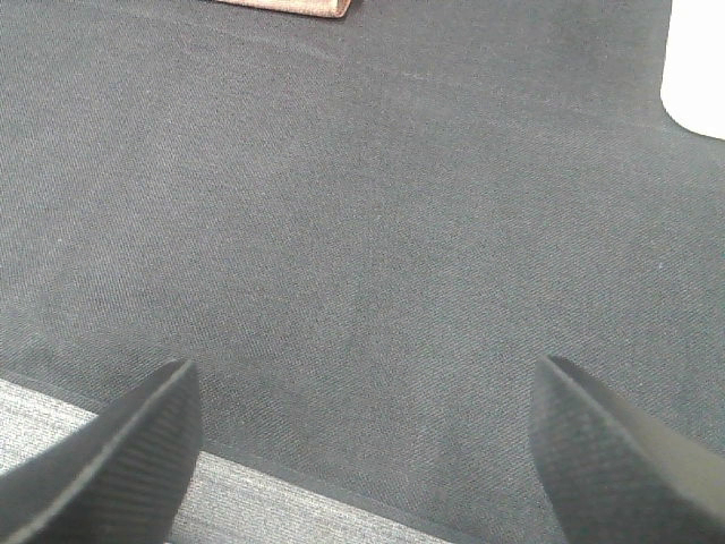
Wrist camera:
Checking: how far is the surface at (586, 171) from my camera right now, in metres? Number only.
0.399
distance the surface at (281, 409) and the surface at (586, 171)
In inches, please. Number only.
10.3
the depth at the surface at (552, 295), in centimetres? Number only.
35.9
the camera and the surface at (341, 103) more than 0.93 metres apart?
No
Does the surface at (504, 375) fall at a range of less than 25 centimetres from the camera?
No
